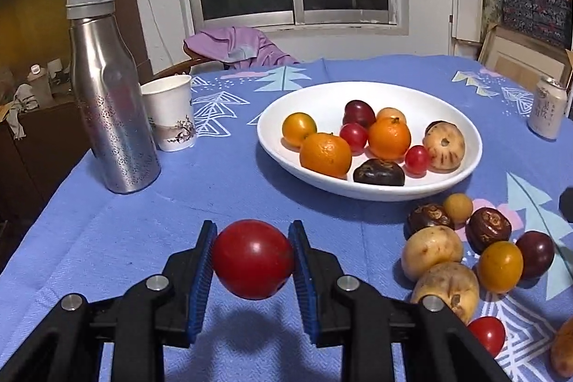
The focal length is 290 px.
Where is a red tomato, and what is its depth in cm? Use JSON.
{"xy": [253, 259], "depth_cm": 9.6}
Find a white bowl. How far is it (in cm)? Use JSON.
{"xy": [464, 174], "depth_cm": 19.0}
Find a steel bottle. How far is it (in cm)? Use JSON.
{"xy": [112, 99], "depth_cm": 24.3}
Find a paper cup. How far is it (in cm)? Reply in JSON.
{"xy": [170, 111], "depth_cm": 32.8}
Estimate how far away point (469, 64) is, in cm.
53.2
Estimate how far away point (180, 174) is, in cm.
31.1
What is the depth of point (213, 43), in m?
1.104
